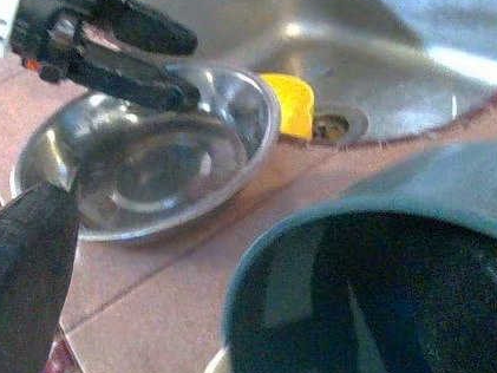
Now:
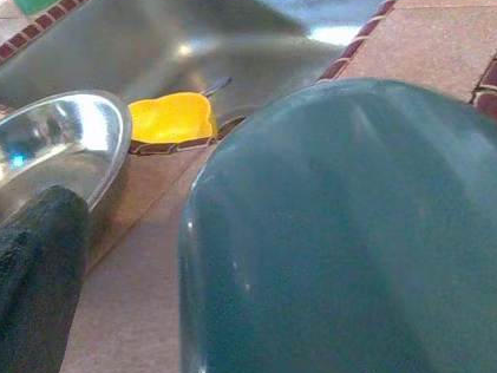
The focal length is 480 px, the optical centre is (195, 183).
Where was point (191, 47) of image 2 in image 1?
[299, 29]
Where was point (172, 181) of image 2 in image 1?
[300, 175]
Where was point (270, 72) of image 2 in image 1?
[373, 76]
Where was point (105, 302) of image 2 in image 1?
[228, 268]
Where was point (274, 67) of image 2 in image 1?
[378, 72]
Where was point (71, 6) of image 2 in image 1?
out of view
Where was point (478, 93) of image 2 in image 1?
out of view
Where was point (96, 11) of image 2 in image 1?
out of view
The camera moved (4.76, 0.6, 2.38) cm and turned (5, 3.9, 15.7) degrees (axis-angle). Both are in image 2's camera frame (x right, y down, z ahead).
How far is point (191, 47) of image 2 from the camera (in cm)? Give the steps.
In image 1: (299, 29)
Lens distortion: small
Without the rotation = (299, 29) rotated by (-5, -3.9, -15.7) degrees = (225, 58)
Disparity in x = 225 − 191 = 34 px
Pixels from centre = 225 − 195 = 30 px
Depth = (focal length × move right − pixels from centre × move ahead) ÷ disparity = (480 × 4.76 − 30 × 2.38) ÷ 34 = (2284.8 − 71.4) ÷ 34 = 2213.4 ÷ 34 = 65.1 cm
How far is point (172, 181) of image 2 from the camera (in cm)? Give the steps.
In image 1: (300, 175)
Lens distortion: small
Without the rotation = (300, 175) rotated by (-5, -3.9, -15.7) degrees = (266, 193)
Disparity in x = 266 − 172 = 94 px
Pixels from centre = 266 − 195 = 71 px
Depth = (focal length × move right − pixels from centre × move ahead) ÷ disparity = (480 × 4.76 − 71 × 2.38) ÷ 94 = (2284.8 − 168.98) ÷ 94 = 2115.82 ÷ 94 = 22.5 cm
